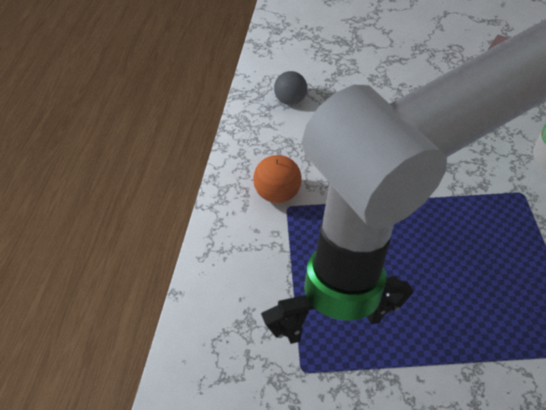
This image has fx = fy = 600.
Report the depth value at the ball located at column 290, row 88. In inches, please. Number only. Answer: 38.7
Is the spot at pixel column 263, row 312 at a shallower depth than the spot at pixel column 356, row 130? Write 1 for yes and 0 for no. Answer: 0
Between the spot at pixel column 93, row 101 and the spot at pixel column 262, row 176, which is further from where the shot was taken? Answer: spot at pixel column 93, row 101
